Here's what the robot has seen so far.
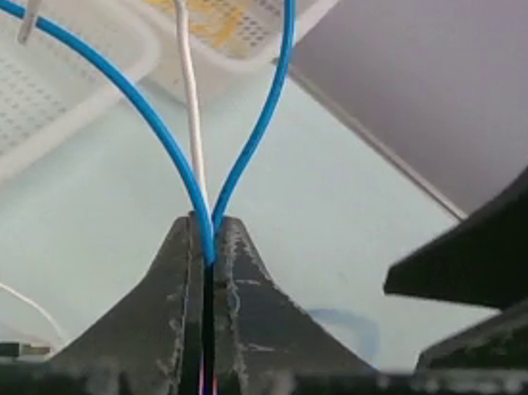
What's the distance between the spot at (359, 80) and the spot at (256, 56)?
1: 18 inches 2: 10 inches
2
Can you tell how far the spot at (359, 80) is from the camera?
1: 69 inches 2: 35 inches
2
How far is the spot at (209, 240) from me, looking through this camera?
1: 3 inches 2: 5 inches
2
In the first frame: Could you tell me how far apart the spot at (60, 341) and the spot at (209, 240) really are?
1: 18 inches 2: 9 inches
1
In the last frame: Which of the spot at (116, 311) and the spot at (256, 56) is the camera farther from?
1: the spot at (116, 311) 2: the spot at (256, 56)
2
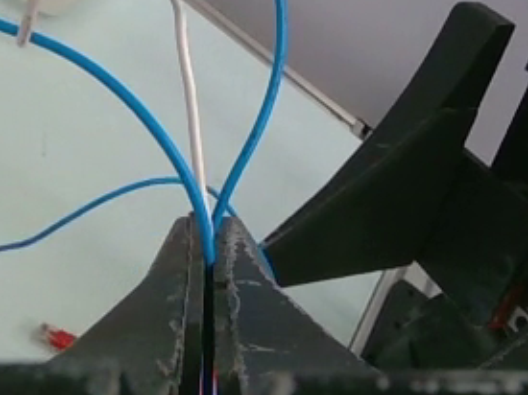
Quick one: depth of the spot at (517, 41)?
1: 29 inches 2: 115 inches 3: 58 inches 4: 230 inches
1
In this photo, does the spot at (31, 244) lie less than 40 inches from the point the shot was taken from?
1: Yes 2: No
1
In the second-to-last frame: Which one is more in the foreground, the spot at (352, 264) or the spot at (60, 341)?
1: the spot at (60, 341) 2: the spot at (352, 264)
1
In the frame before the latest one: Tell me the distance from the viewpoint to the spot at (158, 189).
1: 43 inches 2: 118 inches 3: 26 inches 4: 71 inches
3
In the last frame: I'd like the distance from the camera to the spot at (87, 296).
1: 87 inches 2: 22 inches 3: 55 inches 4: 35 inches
2
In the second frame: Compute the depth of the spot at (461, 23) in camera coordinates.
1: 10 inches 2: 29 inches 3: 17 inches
1
